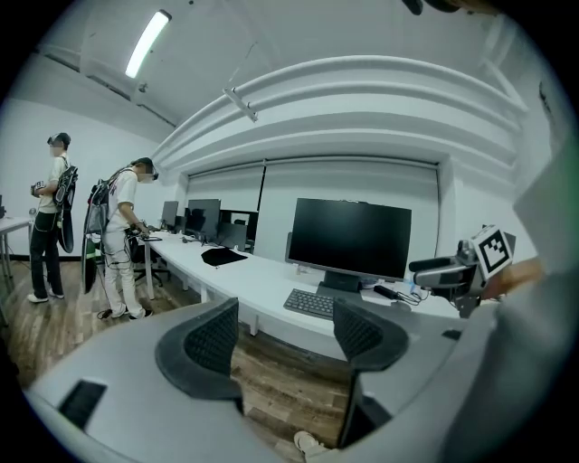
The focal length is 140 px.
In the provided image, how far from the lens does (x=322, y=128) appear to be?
109.1 cm

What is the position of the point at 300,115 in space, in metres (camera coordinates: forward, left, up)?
(1.032, -0.114, 1.063)

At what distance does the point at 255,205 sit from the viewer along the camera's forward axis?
1.54m

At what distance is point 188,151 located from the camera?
71.15 inches

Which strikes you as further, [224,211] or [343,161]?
[224,211]

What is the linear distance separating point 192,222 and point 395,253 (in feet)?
6.11

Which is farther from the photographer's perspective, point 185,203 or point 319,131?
point 185,203

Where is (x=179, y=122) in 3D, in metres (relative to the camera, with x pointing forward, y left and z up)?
(2.272, 2.658, 2.657)

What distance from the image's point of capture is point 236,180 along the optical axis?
1.71m

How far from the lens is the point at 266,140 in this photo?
1.32m

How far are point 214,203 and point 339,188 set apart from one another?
1.19 metres

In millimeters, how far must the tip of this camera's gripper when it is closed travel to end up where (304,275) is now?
768

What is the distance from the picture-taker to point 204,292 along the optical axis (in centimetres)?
62.2

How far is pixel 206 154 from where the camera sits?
1.78 metres

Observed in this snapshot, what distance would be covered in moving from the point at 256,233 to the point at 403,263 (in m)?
1.34

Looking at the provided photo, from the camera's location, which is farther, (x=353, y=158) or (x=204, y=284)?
(x=353, y=158)

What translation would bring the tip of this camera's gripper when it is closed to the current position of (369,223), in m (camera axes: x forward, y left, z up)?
(0.447, -0.353, 0.085)

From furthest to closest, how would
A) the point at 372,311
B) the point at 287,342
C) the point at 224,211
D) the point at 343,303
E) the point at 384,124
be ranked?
the point at 224,211
the point at 287,342
the point at 384,124
the point at 343,303
the point at 372,311

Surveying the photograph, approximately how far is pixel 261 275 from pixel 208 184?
1.96 m

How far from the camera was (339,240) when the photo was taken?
59.6cm

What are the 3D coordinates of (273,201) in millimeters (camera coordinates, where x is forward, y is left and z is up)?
(1447, 159, 321)

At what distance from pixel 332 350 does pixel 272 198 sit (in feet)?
5.15

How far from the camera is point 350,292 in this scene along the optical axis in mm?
609

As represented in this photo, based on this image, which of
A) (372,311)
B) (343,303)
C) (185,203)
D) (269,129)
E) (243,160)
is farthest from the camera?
(185,203)

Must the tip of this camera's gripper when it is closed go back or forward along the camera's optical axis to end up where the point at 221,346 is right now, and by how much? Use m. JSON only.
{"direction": "back", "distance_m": 0.051}

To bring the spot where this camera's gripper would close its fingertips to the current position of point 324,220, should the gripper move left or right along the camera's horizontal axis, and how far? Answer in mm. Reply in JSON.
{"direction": "right", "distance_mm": 160}

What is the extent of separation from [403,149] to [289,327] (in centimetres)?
144.6
